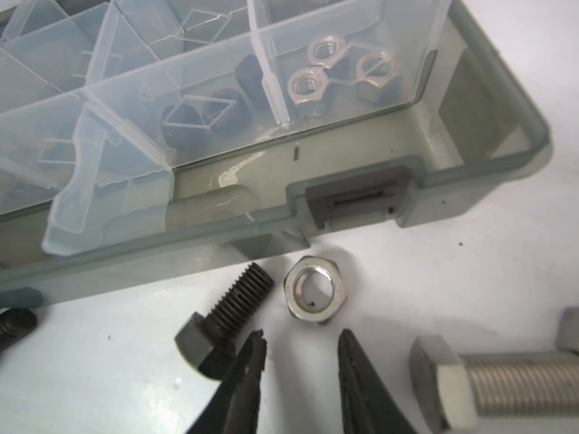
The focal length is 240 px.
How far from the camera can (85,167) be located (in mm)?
94

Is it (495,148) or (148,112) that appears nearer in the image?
(495,148)

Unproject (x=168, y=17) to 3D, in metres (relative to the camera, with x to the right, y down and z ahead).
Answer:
(-0.067, -0.103, 0.132)

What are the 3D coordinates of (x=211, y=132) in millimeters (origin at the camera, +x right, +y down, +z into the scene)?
(-40, -41, 126)

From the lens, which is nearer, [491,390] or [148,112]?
[491,390]

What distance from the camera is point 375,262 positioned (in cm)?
10.7

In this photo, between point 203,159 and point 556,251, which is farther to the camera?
point 203,159

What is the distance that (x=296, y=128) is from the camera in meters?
0.132

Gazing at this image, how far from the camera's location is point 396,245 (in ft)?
0.353

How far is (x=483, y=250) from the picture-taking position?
98mm

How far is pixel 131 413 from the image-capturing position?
0.113 metres

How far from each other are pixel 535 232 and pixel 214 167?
155 mm

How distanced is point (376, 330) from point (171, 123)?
0.416 feet

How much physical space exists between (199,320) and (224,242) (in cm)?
4.3

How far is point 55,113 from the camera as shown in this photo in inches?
4.14

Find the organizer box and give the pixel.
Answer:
(222, 244)

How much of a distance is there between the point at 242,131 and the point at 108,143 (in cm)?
5.9

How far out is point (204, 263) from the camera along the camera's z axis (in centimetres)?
11.0
